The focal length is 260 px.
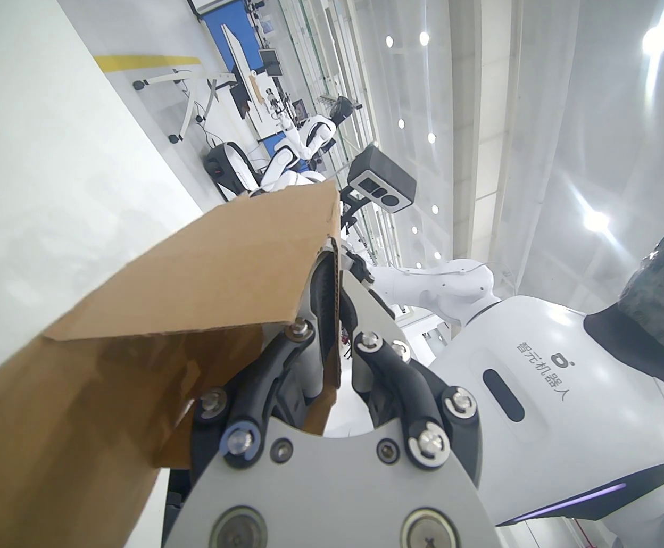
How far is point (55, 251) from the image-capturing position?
0.797 ft

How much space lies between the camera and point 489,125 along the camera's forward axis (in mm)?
4023

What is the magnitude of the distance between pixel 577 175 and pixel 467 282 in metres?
4.650

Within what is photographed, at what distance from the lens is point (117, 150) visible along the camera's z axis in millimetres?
385

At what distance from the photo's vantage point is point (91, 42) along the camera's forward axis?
138.3 cm

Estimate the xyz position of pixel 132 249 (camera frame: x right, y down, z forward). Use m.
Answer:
(-0.278, -0.034, 0.346)

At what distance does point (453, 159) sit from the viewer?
4.966 meters

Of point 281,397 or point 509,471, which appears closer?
point 281,397

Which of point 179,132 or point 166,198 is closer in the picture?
point 166,198

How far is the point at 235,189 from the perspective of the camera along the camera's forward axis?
2.377m

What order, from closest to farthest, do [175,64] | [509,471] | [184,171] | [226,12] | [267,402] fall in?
1. [267,402]
2. [509,471]
3. [184,171]
4. [175,64]
5. [226,12]

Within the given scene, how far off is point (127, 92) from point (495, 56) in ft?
15.220

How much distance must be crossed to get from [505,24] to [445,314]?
5001 mm

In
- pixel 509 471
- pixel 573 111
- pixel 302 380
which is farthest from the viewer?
pixel 573 111

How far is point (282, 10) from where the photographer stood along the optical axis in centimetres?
468.0

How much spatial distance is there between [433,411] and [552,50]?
5058 mm

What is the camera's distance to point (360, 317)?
0.337 feet

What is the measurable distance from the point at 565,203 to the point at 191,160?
5.127 metres

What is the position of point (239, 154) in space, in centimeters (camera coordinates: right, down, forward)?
(-84.3, -108.6, 228.1)

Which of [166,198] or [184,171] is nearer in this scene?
[166,198]

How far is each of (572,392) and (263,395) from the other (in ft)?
1.213

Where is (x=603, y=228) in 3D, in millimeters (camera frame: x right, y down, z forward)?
(3945, -660, 3362)

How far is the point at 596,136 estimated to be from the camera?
2960 mm
